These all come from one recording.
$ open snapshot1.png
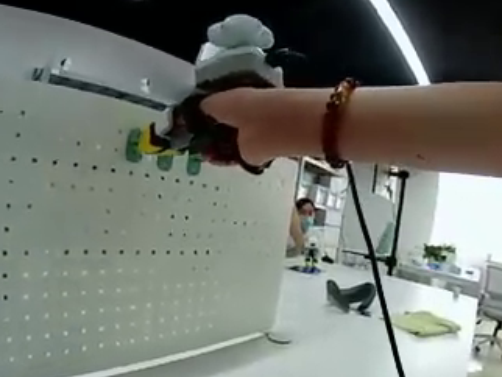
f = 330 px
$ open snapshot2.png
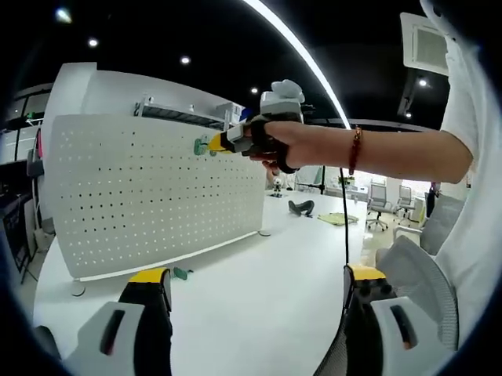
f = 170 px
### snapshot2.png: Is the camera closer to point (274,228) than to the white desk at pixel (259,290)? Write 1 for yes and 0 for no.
0

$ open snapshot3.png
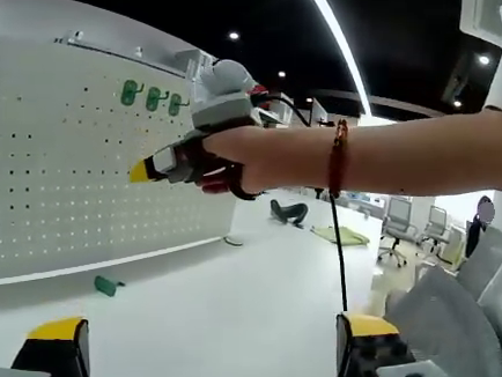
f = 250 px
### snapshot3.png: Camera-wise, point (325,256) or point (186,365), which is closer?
Point (186,365).

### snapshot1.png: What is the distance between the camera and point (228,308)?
56.0 centimetres.

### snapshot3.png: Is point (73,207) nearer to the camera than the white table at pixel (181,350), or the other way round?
The white table at pixel (181,350).

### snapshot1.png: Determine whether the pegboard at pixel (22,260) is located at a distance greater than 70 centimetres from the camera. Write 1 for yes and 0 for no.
0

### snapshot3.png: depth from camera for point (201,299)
37.2 centimetres.

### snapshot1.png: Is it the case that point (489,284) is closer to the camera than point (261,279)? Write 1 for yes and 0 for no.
0

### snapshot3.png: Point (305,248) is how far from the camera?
75.6 centimetres.

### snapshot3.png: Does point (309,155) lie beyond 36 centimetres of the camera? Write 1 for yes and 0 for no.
0

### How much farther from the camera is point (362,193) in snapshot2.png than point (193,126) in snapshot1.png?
262.1 centimetres.

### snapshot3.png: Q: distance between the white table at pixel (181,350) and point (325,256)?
57.3 centimetres.

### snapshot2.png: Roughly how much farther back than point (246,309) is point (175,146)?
10.2 centimetres.

